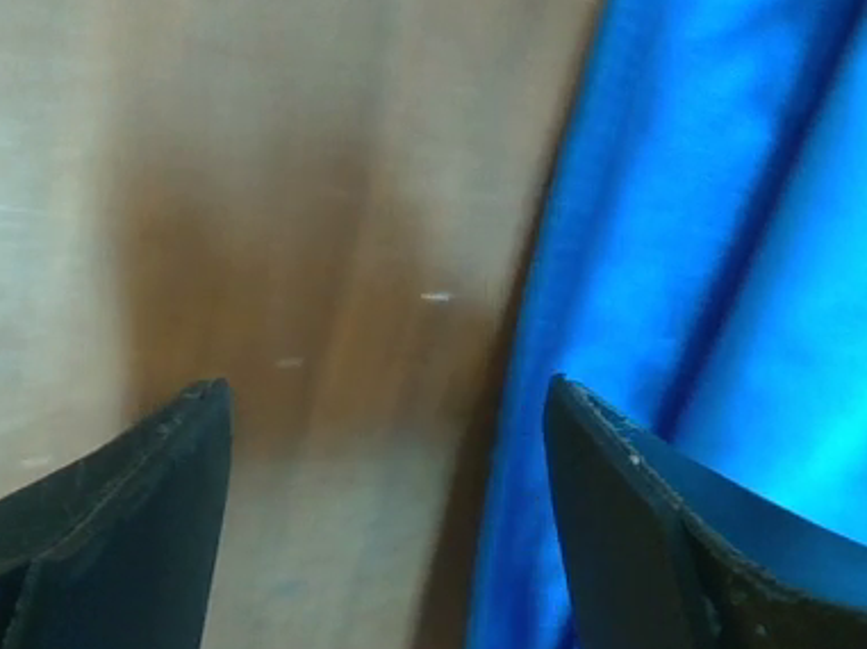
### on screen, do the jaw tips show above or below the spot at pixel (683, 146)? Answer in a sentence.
The jaw tips appear below the spot at pixel (683, 146) in the picture.

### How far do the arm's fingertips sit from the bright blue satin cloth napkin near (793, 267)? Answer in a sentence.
The distance from the fingertips to the bright blue satin cloth napkin near (793, 267) is 3.3 inches.

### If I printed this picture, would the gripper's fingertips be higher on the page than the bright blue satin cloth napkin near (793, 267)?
No.

